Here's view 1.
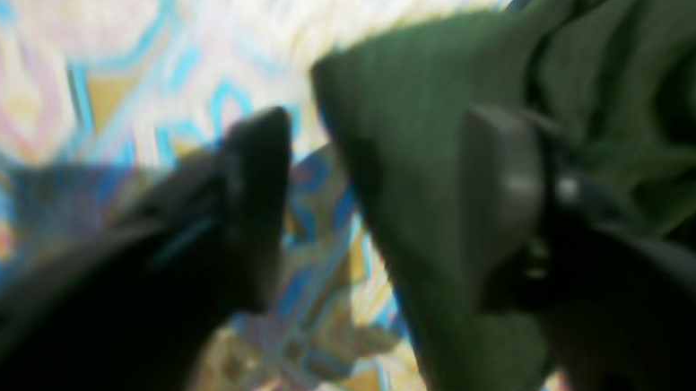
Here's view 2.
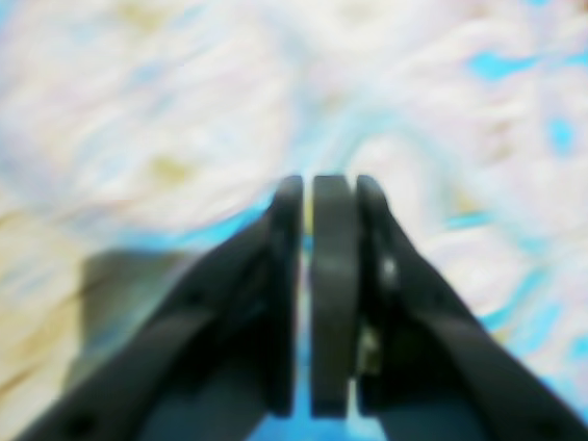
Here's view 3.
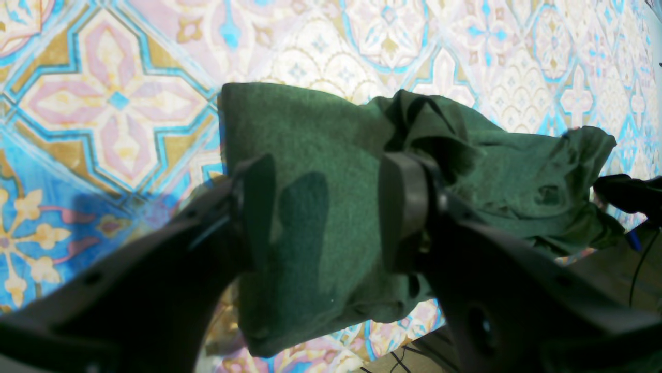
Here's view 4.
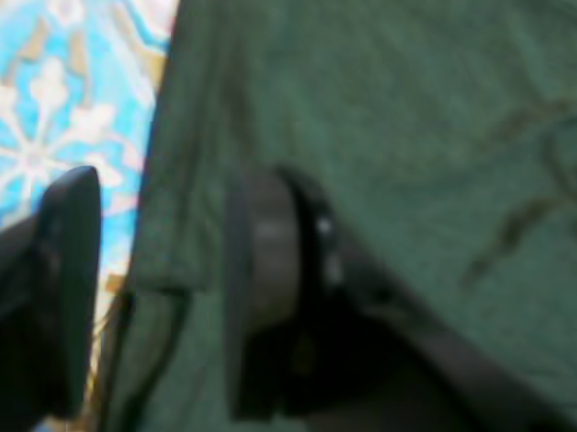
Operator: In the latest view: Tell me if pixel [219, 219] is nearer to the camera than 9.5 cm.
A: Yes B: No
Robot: B
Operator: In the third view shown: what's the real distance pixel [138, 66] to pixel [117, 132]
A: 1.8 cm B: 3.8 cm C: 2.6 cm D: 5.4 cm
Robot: B
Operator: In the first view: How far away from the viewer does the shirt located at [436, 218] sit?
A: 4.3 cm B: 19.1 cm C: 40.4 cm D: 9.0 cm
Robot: B
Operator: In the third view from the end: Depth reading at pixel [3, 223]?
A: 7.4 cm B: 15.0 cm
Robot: B
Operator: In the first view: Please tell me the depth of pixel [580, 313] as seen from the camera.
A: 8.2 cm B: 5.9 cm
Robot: A
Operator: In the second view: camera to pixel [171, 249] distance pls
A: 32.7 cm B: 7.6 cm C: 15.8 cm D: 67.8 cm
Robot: C
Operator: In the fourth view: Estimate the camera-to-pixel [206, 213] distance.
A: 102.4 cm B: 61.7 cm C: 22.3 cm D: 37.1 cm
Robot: C
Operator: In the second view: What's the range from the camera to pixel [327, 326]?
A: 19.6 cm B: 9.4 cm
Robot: B
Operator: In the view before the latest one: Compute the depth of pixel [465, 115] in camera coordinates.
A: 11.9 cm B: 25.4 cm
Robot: B
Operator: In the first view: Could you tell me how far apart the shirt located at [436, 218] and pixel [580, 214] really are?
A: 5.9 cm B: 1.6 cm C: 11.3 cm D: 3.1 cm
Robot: C
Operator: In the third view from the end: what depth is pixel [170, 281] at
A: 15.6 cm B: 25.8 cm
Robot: A
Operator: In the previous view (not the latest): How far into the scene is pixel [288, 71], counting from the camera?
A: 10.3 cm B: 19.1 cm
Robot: B
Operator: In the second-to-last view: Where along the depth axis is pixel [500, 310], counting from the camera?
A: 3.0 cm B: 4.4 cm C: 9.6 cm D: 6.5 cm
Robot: D
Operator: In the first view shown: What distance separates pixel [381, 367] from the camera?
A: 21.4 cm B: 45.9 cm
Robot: A
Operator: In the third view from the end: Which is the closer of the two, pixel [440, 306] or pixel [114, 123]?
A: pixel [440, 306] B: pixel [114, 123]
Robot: A
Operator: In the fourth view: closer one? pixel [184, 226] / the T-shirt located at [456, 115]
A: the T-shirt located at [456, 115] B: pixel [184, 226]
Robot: B
